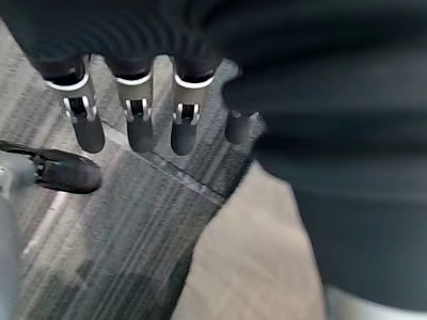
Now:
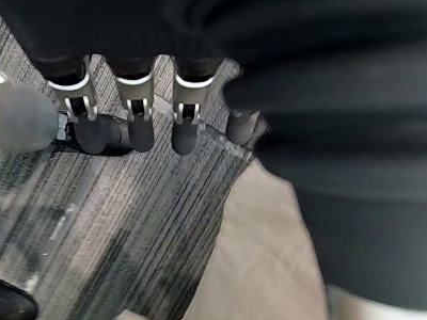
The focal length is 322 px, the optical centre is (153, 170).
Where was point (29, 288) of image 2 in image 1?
out of view
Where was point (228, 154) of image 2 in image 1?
[186, 187]
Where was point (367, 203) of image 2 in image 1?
on the gripper
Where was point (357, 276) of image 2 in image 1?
on the gripper
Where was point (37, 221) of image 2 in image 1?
hidden
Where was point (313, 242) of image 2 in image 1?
on the gripper
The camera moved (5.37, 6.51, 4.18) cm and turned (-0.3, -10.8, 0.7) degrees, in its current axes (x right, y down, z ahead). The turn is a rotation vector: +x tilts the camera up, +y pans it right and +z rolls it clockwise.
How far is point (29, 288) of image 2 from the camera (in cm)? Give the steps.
Same point in image 1: out of view, so can't triangulate
Estimated depth: about 63.7 cm
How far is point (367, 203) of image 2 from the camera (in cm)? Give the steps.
Same point in image 1: it moves with the camera, so can't triangulate
Estimated depth: about 6.4 cm
